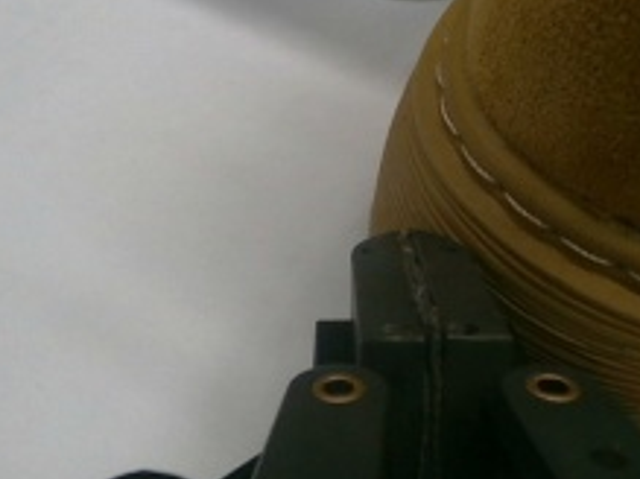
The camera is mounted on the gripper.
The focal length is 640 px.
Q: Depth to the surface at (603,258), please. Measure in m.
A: 0.085
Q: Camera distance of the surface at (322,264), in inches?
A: 5.6
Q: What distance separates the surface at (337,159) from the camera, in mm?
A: 158
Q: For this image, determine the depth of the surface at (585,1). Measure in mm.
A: 76
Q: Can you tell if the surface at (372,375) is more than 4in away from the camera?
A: no
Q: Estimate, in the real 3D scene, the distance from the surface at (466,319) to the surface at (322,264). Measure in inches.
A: 2.7
